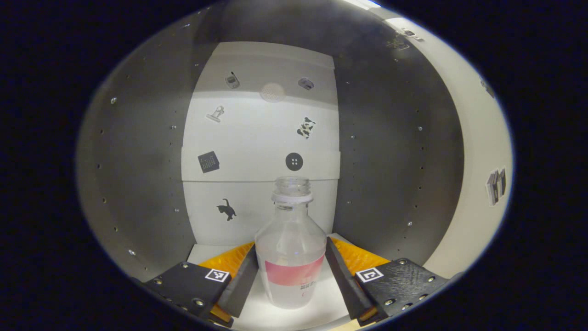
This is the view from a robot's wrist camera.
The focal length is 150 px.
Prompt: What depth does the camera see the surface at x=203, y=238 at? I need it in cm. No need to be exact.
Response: 26 centimeters

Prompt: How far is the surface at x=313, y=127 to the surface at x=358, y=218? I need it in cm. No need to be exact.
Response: 25 centimeters

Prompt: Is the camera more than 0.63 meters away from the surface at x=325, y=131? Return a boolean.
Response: False

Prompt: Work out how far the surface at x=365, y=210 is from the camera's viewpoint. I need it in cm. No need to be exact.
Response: 26 centimeters

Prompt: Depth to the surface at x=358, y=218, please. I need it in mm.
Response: 279 millimeters

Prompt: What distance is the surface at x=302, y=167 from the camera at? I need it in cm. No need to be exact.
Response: 32 centimeters

